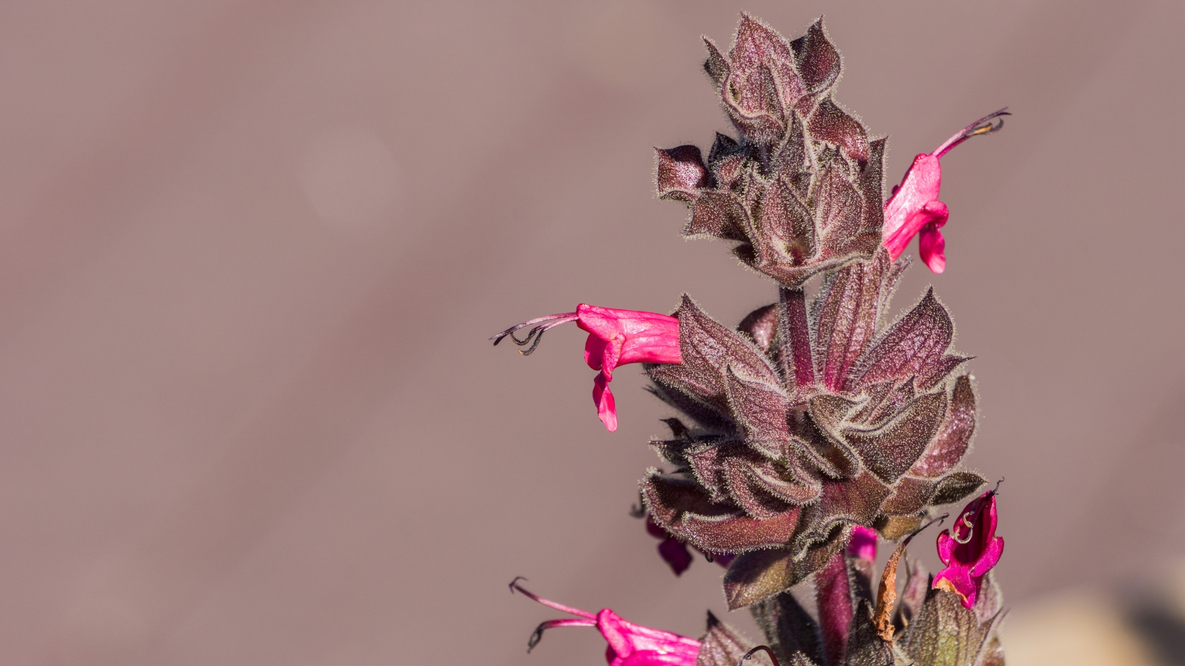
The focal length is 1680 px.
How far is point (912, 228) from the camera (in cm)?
25.5
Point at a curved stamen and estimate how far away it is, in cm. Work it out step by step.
Location: (548, 601)
Opposite edges: (511, 584), (595, 620)
Apparent size = √((595 − 511)² + (620 − 584)²) = 91 px
Physical size ≈ 1.7 cm
Distance from the camera = focal length × physical size ÷ apparent size = 1680 × 1.7 ÷ 91 = 31.4 cm
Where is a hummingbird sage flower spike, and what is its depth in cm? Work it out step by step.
Location: (812, 427)
Opposite edges: (666, 530), (950, 327)
Apparent size = √((950 − 666)² + (530 − 327)²) = 349 px
Physical size ≈ 5.2 cm
Distance from the camera = focal length × physical size ÷ apparent size = 1680 × 5.2 ÷ 349 = 25.0 cm
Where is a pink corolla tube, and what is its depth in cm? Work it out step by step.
Location: (610, 344)
Opposite edges: (492, 337), (677, 348)
Apparent size = √((677 − 492)² + (348 − 337)²) = 185 px
Physical size ≈ 2.8 cm
Distance from the camera = focal length × physical size ÷ apparent size = 1680 × 2.8 ÷ 185 = 25.4 cm
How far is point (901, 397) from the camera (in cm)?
24.5
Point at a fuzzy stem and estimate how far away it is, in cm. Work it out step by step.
Location: (797, 338)
Opposite edges: (790, 289), (801, 388)
Apparent size = √((801 − 790)² + (388 − 289)²) = 100 px
Physical size ≈ 1.5 cm
Distance from the camera = focal length × physical size ÷ apparent size = 1680 × 1.5 ÷ 100 = 25.2 cm
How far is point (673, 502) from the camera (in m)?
0.258
